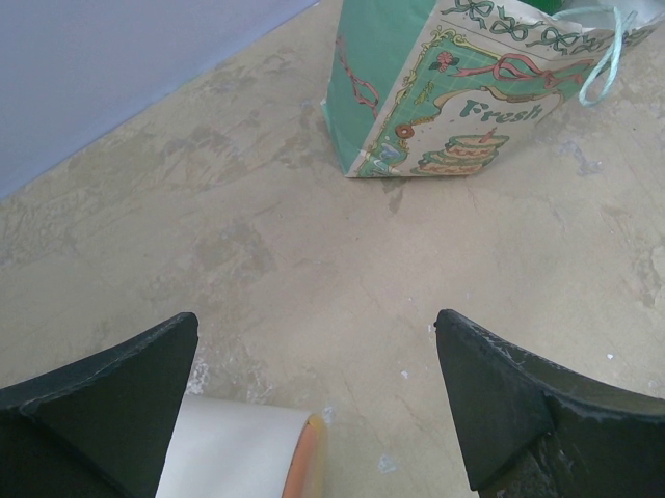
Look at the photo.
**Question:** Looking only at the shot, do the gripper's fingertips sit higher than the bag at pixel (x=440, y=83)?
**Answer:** No.

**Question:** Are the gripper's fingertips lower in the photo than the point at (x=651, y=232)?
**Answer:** Yes.

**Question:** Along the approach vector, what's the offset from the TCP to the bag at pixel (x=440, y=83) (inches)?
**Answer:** Close to 9.7 inches.

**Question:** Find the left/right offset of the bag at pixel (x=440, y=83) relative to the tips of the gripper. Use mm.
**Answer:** Around 94 millimeters right.

